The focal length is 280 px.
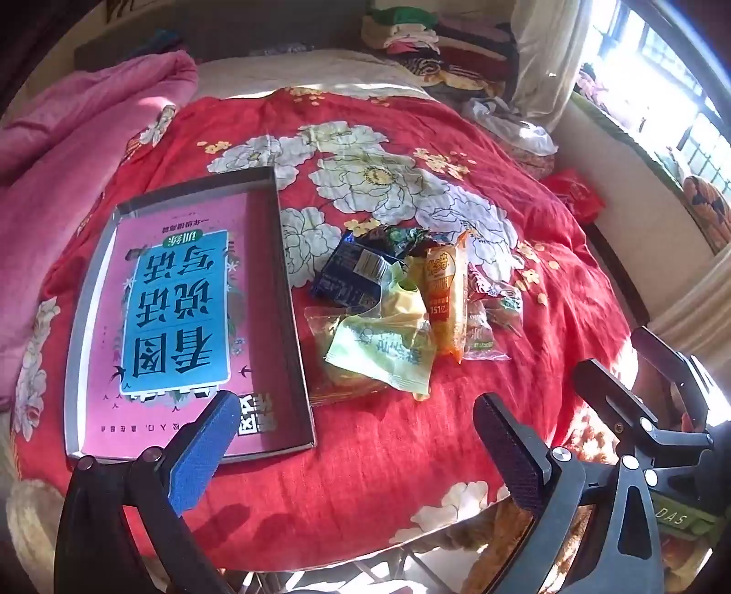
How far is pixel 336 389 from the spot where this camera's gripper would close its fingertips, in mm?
77

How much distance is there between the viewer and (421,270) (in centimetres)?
24.6

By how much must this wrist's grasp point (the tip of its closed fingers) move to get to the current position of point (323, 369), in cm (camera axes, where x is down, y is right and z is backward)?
(0.7, -2.7, -7.5)

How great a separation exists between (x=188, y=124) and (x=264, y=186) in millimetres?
334

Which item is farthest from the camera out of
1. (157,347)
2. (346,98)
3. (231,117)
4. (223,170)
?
(346,98)

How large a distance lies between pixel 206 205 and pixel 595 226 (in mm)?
1743

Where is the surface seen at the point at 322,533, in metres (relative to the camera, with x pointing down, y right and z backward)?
(0.160, -0.027, -0.159)

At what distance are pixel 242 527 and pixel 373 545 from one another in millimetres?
100

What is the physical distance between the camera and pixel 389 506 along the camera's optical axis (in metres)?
0.171

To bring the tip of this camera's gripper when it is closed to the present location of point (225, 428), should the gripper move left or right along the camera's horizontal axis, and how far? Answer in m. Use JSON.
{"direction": "left", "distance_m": 0.051}

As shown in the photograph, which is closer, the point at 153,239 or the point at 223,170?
the point at 153,239

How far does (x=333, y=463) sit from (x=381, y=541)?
0.259ft

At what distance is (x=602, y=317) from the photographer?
27.7cm

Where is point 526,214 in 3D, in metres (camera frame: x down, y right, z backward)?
(-0.139, 0.236, -0.333)

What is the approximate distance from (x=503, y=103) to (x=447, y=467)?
175.6cm

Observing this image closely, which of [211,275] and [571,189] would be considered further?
[571,189]

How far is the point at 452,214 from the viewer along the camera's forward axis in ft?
1.002

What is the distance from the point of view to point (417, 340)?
8.08 inches

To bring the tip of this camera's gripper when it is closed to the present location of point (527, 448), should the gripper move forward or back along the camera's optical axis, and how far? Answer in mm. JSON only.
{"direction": "back", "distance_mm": 67}

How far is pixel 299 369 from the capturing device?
0.186 m

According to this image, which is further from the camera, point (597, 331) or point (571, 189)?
point (571, 189)

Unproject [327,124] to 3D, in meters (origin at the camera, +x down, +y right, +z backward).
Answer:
(-0.345, -0.059, -0.429)

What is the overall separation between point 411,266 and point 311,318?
0.102 m

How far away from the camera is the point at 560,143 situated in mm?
1115

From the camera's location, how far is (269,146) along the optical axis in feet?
1.197

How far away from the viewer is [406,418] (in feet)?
0.673

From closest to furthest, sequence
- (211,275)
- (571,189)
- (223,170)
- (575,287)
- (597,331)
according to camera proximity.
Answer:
(211,275), (597,331), (575,287), (223,170), (571,189)
